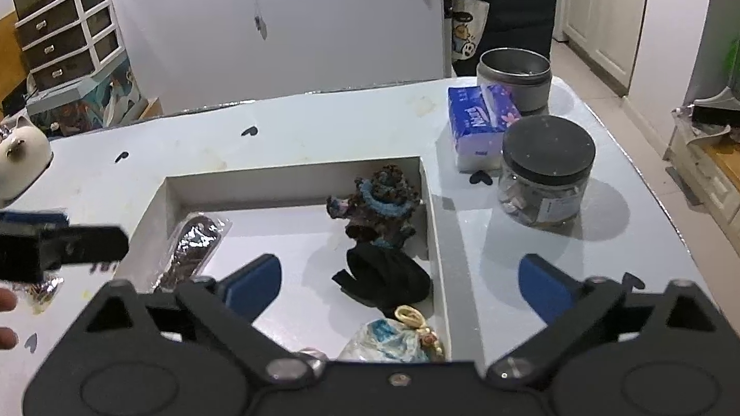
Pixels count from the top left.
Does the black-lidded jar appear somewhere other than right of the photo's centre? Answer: No
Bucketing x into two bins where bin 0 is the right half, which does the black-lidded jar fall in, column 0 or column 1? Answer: Column 0
